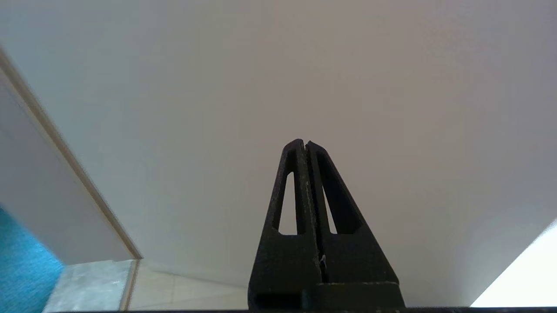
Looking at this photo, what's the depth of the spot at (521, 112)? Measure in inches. 14.0 inches
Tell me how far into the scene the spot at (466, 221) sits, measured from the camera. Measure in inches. 20.0 inches
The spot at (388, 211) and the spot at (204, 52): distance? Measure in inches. 16.2 inches
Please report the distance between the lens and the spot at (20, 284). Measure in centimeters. 92.1 centimeters
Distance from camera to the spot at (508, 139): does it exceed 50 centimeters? no
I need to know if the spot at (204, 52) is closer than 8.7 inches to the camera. no
